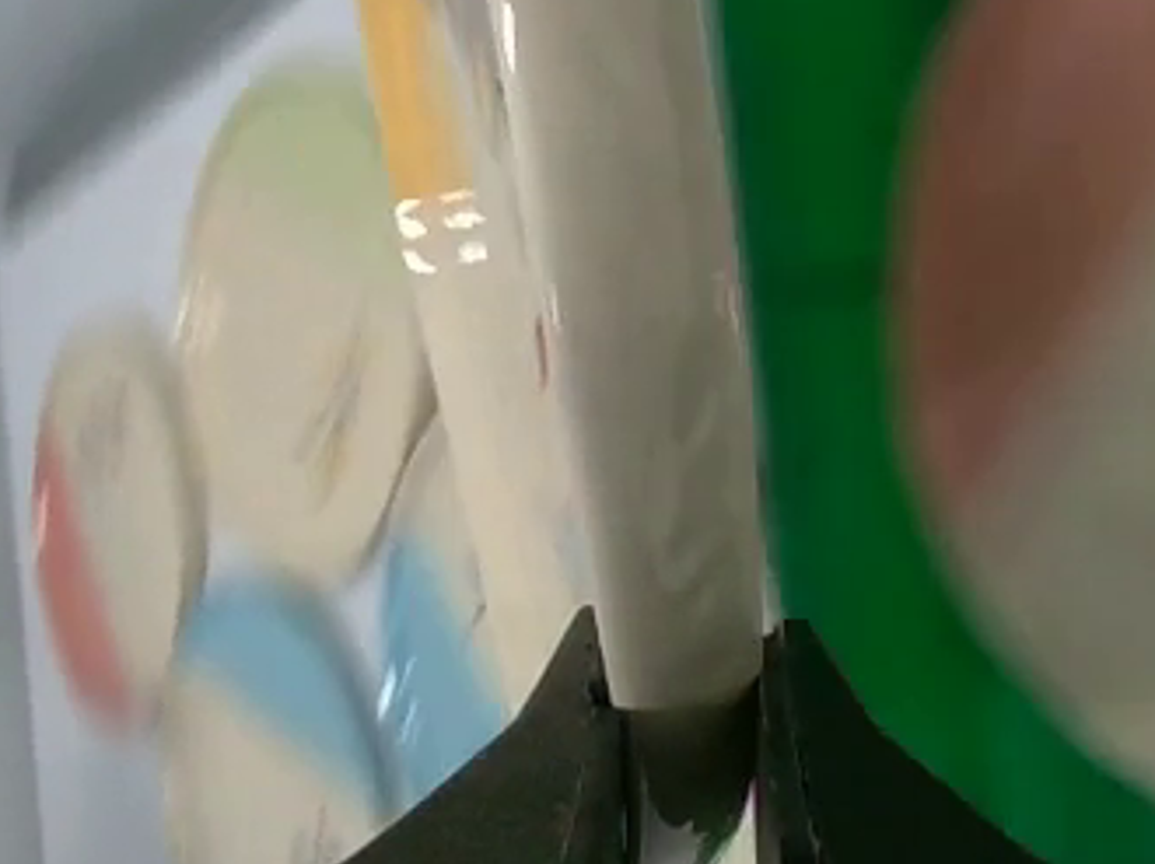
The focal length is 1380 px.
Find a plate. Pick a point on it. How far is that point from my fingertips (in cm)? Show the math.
Where the fingertips would meet: pixel (696, 640), depth: about 14.9 cm
Plate: pixel (117, 519), depth: about 71.4 cm
Forward = object depth - fingertip depth = 71.4 - 14.9 = 56.5 cm
Right of the fingertips: about -31.2 cm
Down from the fingertips: about 2.0 cm
Distance = sqrt(forward^2 + right^2 + down^2) = sqrt(56.5^2 + (-31.2)^2 + 2.0^2) = 64.6 cm
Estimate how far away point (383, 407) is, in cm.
51.5
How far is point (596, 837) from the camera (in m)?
0.088
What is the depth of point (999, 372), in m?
0.299
